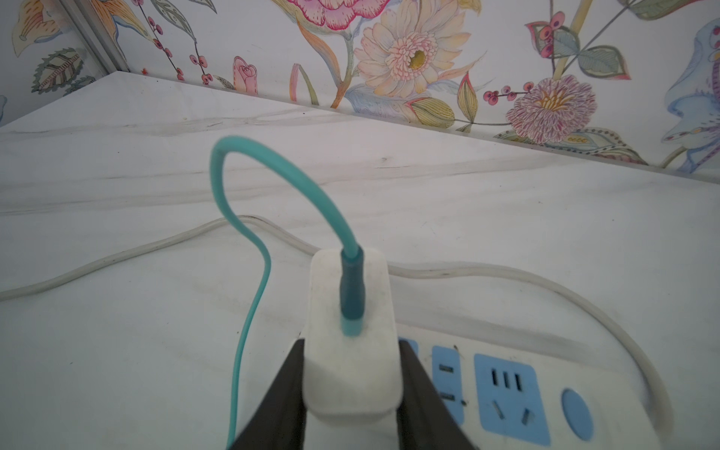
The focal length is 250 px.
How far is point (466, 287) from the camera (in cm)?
20.4
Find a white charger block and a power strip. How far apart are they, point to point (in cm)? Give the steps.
White charger block: at (351, 371), depth ≈ 7.7 cm
Power strip: at (521, 400), depth ≈ 13.5 cm
Difference in the image plane ≈ 10.3 cm
Depth difference = 13.5 - 7.7 = 5.8 cm
Distance = √(difference in the image plane² + depth difference²) = √(10.3² + 5.8²) = 11.8 cm
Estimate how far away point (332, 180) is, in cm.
28.0
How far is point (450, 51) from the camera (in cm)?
30.9
